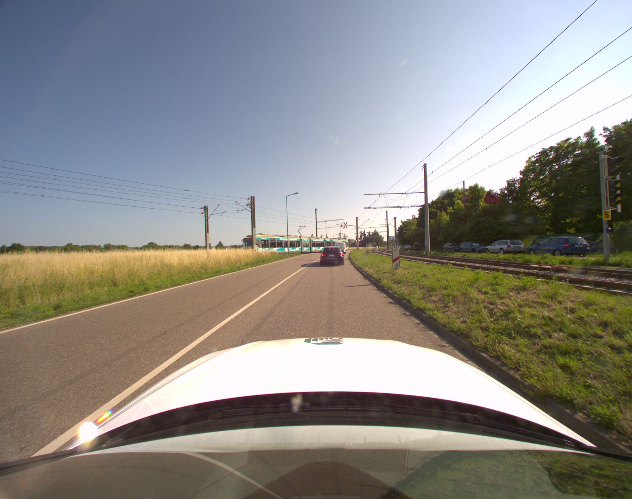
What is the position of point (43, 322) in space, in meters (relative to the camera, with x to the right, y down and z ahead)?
(-5.93, 1.57, 5.06)

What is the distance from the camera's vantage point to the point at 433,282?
21.0 ft

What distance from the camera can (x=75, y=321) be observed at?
493 centimetres

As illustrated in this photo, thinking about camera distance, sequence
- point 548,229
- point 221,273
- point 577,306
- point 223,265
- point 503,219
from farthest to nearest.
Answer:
point 548,229, point 503,219, point 223,265, point 221,273, point 577,306

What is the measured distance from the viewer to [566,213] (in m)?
27.2

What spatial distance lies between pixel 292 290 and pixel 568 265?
40.7ft

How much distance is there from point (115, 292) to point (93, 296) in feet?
2.93

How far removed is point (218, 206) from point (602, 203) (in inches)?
1780

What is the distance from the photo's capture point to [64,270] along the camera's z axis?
900cm

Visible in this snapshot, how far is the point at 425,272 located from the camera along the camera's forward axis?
7.85 metres

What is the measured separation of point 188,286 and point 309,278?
5.00 meters

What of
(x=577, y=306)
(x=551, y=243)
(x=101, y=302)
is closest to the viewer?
(x=577, y=306)

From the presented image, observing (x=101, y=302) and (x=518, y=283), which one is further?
(x=101, y=302)

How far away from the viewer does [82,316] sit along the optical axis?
5434 mm

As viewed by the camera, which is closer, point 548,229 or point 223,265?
point 223,265

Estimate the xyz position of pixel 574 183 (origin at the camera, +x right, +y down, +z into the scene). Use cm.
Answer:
(3033, -757, 2821)

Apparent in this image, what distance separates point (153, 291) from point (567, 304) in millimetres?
10908

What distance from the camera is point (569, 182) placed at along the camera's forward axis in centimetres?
2694

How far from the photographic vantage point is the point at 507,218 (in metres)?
29.3

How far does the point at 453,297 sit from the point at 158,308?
7051 mm

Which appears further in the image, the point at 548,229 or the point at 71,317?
the point at 548,229

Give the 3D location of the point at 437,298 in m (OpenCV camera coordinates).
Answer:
(2.68, 1.14, 5.41)

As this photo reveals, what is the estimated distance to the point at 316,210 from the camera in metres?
58.8
